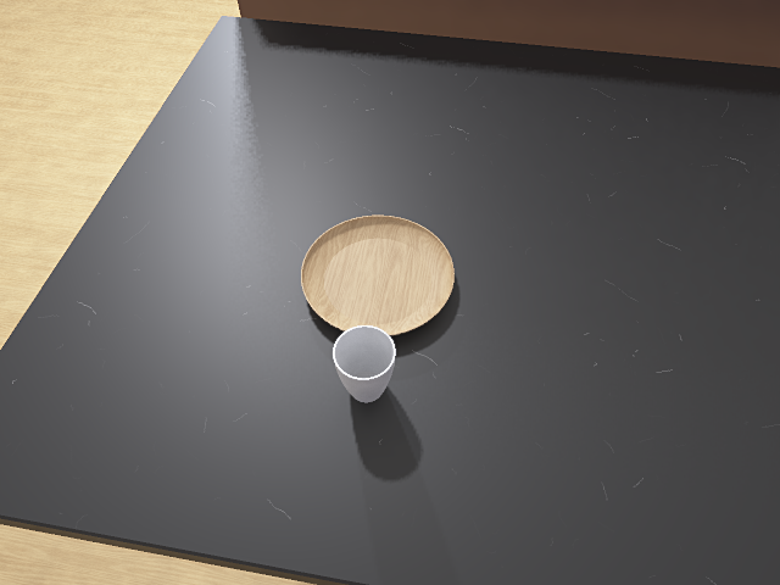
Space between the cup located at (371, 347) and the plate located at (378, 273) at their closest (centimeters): 2 cm
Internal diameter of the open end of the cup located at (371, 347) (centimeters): 4 cm
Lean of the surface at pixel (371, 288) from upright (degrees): 90 deg
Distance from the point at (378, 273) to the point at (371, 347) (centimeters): 10 cm
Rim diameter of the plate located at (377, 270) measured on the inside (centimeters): 14 cm
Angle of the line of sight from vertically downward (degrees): 36 deg
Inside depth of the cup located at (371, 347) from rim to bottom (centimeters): 5 cm
